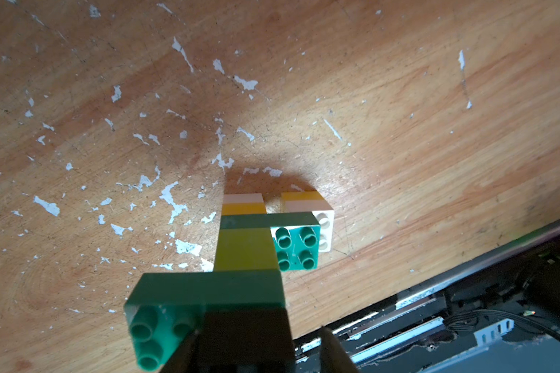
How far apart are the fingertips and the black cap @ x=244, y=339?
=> Estimated at 0.7 in.
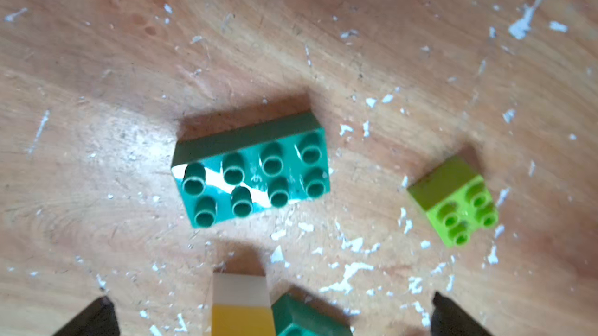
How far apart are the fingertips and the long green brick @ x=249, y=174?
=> Estimated at 2.0 in.
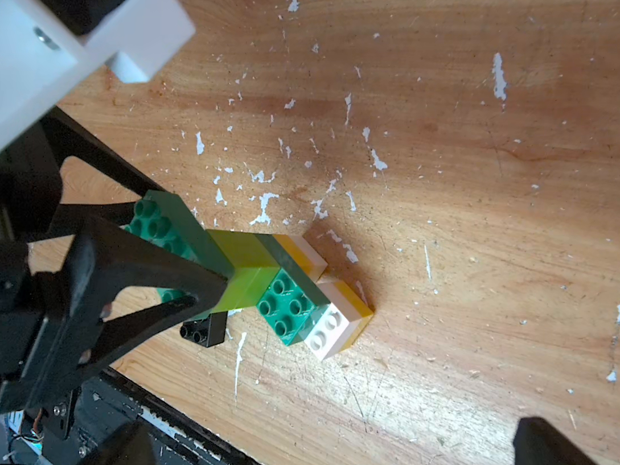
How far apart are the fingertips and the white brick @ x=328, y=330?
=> Estimated at 5.6 in.
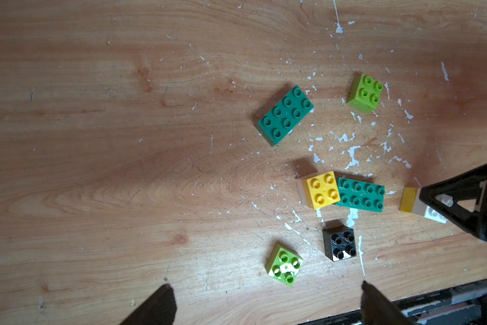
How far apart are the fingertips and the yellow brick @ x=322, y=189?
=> Estimated at 5.8 in.
